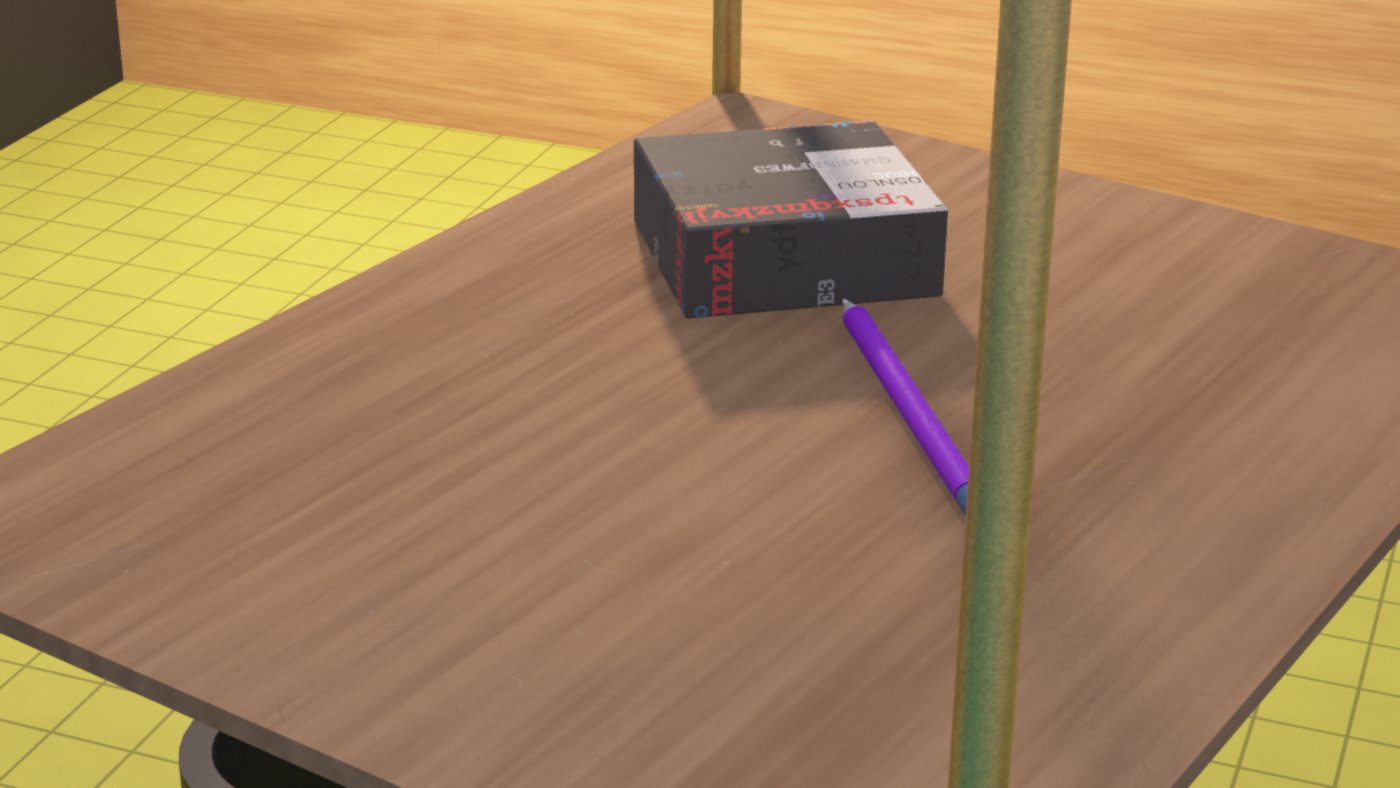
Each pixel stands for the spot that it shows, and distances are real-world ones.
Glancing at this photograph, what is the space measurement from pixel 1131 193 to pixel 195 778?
0.392 meters

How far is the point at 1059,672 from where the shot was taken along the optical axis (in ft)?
1.800

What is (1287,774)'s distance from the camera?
990 millimetres

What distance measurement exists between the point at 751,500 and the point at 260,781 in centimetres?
40.7

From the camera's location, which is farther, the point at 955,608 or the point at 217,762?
the point at 217,762

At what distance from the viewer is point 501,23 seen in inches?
62.19

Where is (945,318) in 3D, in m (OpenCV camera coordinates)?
(0.070, -0.022, 0.713)

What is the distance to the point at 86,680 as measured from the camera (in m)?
1.041

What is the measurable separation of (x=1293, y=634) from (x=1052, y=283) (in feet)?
0.641

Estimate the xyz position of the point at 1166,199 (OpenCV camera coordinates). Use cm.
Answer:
(14.9, -6.2, 79.5)

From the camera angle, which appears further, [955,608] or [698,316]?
[698,316]

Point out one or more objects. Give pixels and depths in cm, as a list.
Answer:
- pen (909,402): 65.0 cm

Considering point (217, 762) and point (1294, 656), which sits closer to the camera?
point (1294, 656)

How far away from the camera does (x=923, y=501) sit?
61.7cm

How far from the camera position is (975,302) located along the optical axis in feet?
2.373

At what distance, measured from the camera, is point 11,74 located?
1579 mm

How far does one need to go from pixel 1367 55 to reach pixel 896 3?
0.899 feet

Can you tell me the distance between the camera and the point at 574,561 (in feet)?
1.933
